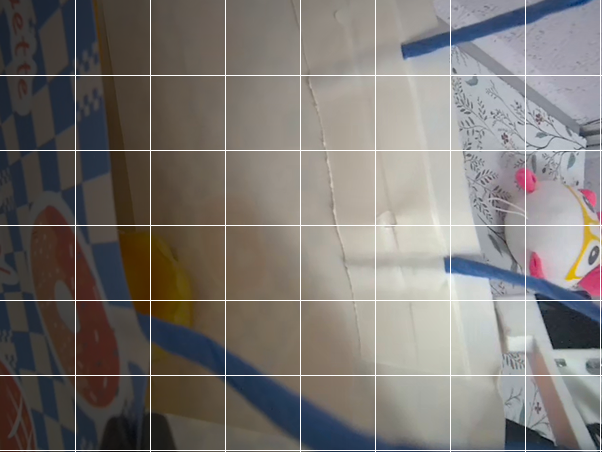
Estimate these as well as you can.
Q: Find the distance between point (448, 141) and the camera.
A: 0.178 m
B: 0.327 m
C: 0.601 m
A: A
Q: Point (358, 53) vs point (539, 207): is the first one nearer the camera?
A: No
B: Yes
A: B
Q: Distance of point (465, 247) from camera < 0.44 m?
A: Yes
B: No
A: A
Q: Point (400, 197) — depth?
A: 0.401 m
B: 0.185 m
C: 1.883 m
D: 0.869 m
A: B
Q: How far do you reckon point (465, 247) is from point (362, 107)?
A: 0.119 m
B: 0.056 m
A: B
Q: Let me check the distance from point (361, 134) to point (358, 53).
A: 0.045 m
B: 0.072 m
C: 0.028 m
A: C
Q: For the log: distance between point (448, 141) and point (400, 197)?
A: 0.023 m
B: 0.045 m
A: A
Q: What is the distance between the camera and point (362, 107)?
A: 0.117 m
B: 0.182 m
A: B
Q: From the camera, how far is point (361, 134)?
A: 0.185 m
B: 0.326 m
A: A
